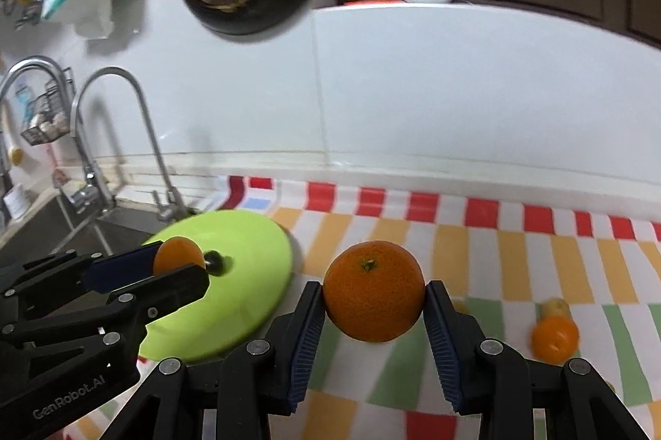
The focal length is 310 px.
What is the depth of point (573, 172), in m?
0.337
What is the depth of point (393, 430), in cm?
16.8
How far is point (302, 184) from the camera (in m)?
0.408
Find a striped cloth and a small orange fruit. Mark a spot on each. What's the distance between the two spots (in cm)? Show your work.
Striped cloth: pixel (373, 438), depth ≈ 16.3 cm
Small orange fruit: pixel (373, 287), depth ≈ 10.3 cm
Difference across the image ≈ 12.8 cm
Depth difference = 16.3 - 10.3 = 6.0 cm
Straight-line distance = √(difference across the image² + depth difference²) = √(12.8² + 6.0²) = 14.1 cm
